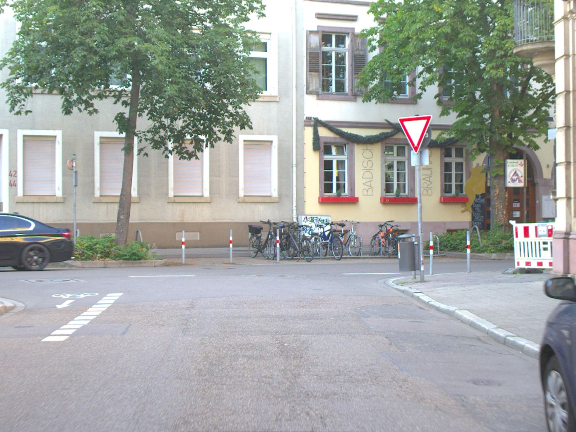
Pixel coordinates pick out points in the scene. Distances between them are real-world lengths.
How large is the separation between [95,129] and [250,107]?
6.71 m

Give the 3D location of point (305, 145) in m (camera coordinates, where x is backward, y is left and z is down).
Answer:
(-42.72, -0.62, -2.43)

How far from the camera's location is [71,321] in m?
16.7

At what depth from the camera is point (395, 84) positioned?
40.1 metres

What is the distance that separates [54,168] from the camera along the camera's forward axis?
129ft

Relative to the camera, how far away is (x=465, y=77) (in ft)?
134

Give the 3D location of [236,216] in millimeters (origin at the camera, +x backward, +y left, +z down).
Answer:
(-41741, 1747, 1)

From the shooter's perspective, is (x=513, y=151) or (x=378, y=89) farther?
(x=378, y=89)

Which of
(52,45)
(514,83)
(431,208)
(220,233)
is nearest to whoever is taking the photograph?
(52,45)

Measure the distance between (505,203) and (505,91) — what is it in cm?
358

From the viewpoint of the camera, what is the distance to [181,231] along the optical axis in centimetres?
4090

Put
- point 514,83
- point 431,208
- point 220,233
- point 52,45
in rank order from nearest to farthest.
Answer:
point 52,45
point 514,83
point 220,233
point 431,208

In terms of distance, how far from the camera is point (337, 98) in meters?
43.3

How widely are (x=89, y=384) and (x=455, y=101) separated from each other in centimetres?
3592

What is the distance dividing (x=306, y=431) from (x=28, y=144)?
32010 millimetres

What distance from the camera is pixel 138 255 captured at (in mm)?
33504

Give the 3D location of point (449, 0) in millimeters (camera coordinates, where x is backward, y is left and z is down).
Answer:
(-36338, -4751, -6301)

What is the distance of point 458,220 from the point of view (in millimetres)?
45238

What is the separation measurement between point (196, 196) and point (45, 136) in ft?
17.7

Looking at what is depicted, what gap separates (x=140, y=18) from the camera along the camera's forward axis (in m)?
34.9

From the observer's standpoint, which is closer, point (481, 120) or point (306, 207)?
point (481, 120)

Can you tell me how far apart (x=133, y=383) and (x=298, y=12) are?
109ft

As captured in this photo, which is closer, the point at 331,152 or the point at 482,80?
the point at 482,80
